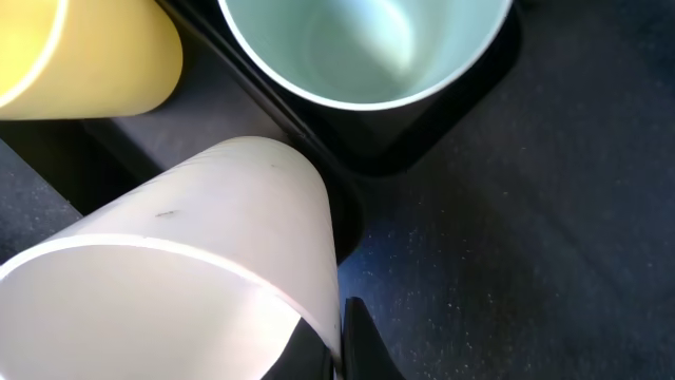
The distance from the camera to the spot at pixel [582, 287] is 17.5cm.
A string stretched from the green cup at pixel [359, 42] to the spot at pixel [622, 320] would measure 19.3cm.
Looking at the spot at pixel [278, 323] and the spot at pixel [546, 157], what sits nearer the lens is the spot at pixel [278, 323].
